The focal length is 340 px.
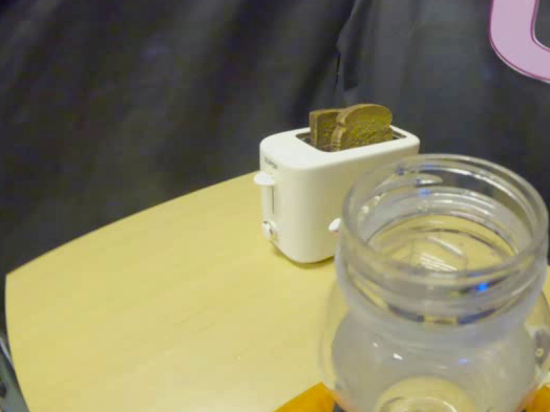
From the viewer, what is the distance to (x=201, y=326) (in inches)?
15.53

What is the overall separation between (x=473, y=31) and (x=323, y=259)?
0.564m

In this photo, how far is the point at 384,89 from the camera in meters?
0.782

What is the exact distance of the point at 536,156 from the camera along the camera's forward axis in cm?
47.6

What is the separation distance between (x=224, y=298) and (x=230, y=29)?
640 millimetres

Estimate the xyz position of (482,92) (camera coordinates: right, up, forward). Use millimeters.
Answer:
(368, 268, 546)

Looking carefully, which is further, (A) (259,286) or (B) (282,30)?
(B) (282,30)

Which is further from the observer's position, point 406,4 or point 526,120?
point 406,4

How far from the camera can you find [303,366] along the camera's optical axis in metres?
0.322

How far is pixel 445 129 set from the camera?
2.144 feet

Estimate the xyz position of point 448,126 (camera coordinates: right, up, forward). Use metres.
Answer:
(0.349, 0.204, 0.645)

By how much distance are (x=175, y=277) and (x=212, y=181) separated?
44.5 cm

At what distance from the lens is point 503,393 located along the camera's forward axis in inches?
2.41

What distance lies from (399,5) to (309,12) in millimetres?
216

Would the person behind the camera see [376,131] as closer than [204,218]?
Yes

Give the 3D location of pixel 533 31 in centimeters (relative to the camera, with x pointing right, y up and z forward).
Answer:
(38.7, 37.7, 40.4)

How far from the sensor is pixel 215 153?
85.2 cm

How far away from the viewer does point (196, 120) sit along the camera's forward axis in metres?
0.783

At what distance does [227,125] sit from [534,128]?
2.205ft

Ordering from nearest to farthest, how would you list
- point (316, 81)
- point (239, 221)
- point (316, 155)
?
point (316, 155) → point (239, 221) → point (316, 81)

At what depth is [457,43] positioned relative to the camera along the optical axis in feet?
1.837

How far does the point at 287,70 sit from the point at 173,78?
28.8 cm

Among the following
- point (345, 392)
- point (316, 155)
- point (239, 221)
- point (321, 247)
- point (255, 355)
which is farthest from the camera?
point (239, 221)
